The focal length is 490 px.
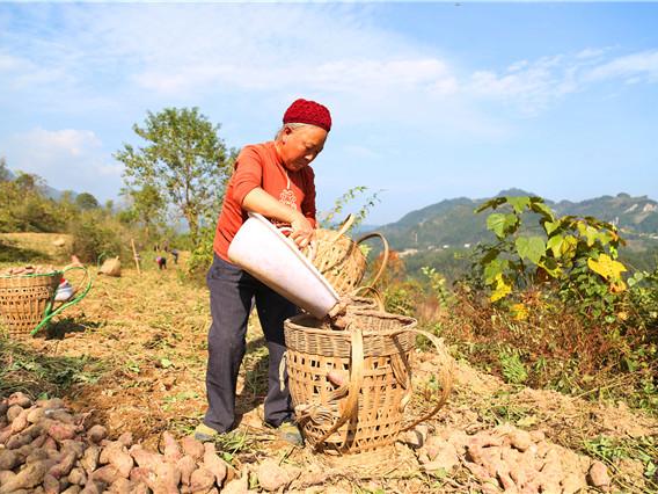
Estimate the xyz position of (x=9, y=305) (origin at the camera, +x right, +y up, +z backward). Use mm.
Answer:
(-2465, -451, -3769)

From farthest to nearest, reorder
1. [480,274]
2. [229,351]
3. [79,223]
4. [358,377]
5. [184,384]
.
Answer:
[79,223], [480,274], [184,384], [229,351], [358,377]

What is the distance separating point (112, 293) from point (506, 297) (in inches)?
187

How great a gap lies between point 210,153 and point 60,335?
29.4 ft

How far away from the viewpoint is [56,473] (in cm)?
171

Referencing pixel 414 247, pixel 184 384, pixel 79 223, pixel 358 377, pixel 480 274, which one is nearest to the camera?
pixel 358 377

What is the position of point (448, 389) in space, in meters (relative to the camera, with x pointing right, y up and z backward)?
(0.51, -0.60, -2.08)

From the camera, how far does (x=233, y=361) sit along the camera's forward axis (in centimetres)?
236

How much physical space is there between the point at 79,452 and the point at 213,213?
6877mm

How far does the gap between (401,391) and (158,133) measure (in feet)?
37.9

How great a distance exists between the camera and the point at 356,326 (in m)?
2.54

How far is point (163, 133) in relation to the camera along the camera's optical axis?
12202mm

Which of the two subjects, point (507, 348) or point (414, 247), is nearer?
point (507, 348)

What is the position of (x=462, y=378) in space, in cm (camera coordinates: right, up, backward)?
(90, -89, -333)

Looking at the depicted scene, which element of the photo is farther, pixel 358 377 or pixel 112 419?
pixel 112 419

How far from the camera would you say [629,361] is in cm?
329

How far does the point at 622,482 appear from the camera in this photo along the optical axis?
2.18 metres

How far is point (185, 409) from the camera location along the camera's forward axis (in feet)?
8.84

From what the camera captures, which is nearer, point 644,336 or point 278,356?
point 278,356

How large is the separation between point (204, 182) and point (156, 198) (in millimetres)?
1237

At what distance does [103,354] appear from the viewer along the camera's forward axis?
3.48 m

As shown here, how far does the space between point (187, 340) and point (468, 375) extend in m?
2.34

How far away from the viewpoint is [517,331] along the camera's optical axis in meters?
3.70
